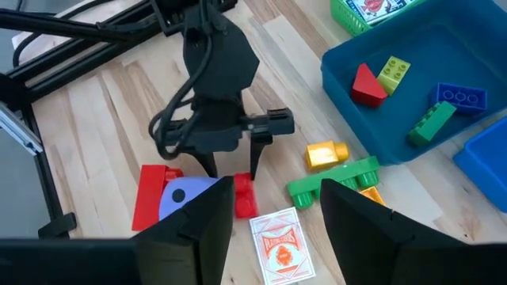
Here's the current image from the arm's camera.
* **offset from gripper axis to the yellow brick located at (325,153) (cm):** right: 8.9 / down: 8.4
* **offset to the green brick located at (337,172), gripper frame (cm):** right: 10.3 / down: 10.4 / forward: 21.9
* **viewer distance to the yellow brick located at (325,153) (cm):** 35.9
